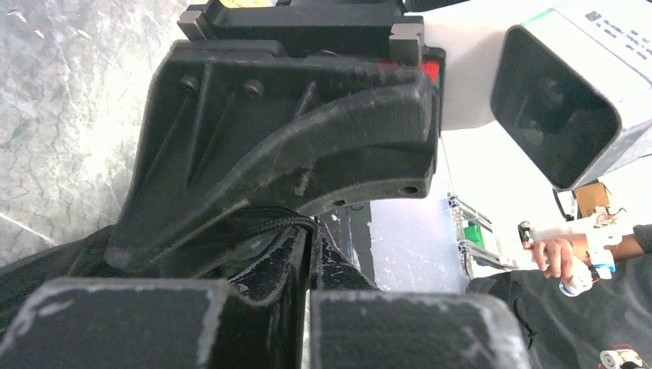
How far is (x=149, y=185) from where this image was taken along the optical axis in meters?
0.121

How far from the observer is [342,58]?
4.07 inches

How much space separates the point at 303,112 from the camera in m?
0.102

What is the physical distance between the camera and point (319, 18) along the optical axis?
0.108 m

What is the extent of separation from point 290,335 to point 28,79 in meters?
0.287

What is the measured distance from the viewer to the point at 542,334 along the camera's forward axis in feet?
2.199

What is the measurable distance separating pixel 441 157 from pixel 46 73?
33.80 inches

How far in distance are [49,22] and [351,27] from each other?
0.940 ft

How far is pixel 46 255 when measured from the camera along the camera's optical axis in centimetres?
20.1

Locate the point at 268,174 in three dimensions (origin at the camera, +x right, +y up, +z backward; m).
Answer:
(-0.019, 0.004, -0.110)

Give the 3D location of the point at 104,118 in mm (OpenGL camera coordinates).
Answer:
(-180, 56, -269)

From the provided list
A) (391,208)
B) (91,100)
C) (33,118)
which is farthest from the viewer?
(391,208)

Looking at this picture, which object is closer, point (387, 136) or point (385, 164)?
point (387, 136)

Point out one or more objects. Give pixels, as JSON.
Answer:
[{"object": "person", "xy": [554, 257]}]

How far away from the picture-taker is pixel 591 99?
0.282 feet

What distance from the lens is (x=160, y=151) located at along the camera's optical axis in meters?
0.125

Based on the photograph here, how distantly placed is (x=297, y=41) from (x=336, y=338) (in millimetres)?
105

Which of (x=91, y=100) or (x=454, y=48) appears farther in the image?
(x=91, y=100)
